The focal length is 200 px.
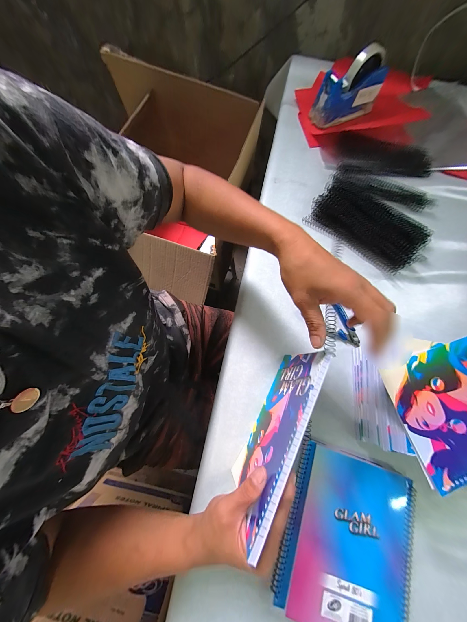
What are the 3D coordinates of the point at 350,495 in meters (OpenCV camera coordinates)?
(0.168, 0.266, 0.291)

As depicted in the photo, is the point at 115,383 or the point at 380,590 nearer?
the point at 115,383

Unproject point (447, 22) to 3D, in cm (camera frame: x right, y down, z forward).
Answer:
(56.4, -76.2, 52.5)

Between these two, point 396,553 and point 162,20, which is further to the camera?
point 162,20

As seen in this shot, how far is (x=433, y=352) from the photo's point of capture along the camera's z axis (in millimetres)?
275

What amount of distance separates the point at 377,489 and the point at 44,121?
53.4cm

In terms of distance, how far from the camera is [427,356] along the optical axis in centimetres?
27.4

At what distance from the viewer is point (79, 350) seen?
0.18 m

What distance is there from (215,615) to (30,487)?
31.0cm

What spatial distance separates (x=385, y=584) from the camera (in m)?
0.26

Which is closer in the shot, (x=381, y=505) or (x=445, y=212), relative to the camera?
(x=381, y=505)

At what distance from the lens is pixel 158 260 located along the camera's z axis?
58.2 cm

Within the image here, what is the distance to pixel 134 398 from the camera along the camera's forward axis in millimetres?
262

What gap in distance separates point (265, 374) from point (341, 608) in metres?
0.29

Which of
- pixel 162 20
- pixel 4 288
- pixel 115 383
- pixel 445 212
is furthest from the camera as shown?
pixel 162 20

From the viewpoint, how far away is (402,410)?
255mm

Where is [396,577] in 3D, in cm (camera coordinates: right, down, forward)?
(21.4, 35.0, 26.6)

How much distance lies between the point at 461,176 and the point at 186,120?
0.71 metres

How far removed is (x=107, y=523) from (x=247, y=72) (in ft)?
3.96

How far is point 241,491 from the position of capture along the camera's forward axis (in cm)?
20.7

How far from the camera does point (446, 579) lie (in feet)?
0.92

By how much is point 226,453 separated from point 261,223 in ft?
1.09

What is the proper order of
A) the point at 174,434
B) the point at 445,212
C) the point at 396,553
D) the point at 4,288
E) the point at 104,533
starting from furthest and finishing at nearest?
the point at 445,212 → the point at 174,434 → the point at 396,553 → the point at 104,533 → the point at 4,288
